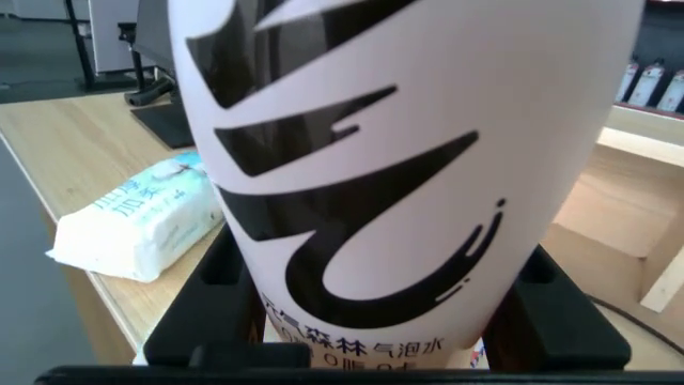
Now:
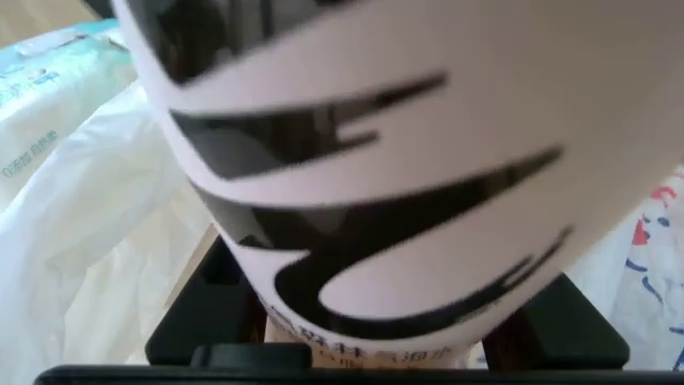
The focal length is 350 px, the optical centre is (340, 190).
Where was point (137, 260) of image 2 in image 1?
hidden
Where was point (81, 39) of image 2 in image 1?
[188, 169]
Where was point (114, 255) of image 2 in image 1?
hidden
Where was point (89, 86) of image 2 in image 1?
[199, 199]
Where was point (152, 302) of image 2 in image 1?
hidden
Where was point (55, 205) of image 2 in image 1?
hidden
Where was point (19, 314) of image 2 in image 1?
hidden
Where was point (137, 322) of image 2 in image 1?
hidden
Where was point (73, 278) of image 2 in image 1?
hidden
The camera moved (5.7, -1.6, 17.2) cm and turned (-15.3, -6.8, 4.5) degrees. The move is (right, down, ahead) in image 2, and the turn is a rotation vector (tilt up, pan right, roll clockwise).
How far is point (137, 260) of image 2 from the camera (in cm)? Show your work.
Same point in image 1: hidden, so can't triangulate
Depth by eye ≈ 16.7 cm
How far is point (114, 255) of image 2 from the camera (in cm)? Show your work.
Same point in image 1: hidden, so can't triangulate
Depth by eye ≈ 15.6 cm
